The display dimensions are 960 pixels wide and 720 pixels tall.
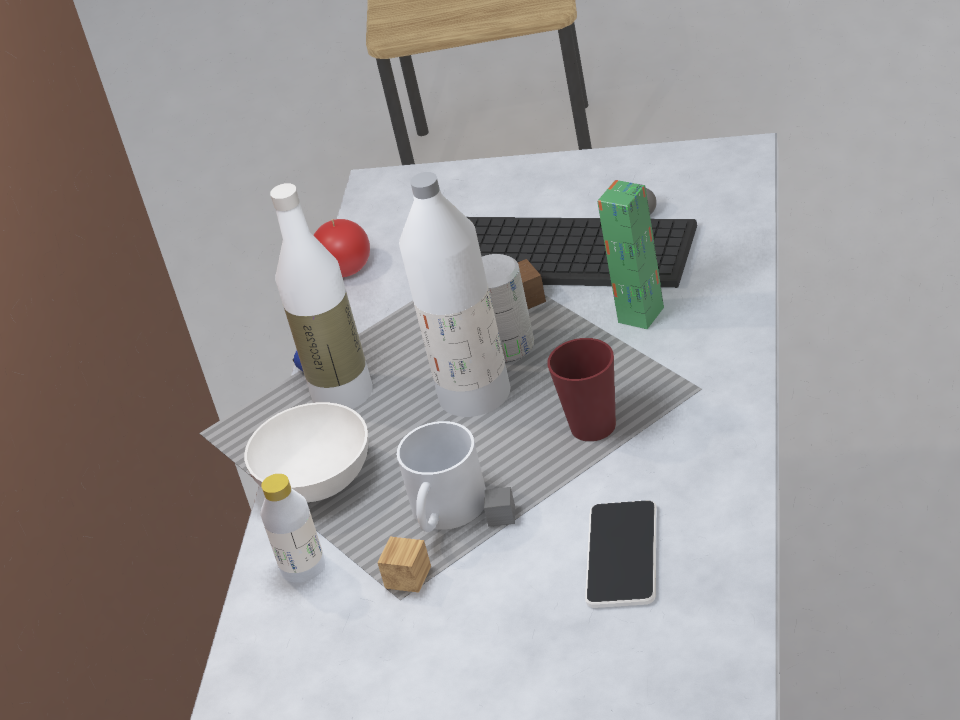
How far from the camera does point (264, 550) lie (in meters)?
2.191

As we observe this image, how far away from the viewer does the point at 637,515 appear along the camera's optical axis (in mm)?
2114

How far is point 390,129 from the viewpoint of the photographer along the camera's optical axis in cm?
461.9

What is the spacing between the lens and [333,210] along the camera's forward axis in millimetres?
4393

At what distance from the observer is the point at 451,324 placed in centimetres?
221.7

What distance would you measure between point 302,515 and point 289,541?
33mm

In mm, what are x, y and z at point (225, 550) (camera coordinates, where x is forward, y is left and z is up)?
(3124, 409, -306)

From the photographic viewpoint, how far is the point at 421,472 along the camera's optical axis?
211.6 centimetres

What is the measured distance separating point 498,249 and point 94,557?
2.243ft

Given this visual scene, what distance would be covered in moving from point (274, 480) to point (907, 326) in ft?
6.390

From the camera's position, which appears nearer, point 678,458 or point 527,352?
point 678,458

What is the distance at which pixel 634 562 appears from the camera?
6.759 ft

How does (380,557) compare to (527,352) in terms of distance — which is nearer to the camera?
(380,557)

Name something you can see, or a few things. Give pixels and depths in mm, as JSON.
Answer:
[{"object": "bowl", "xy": [310, 448], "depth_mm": 2296}, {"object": "bottle", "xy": [318, 309], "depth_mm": 2258}]

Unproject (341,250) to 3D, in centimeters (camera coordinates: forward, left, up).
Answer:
(252.6, 18.0, 14.2)

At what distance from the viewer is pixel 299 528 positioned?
6.877ft

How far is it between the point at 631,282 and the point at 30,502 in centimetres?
79.7
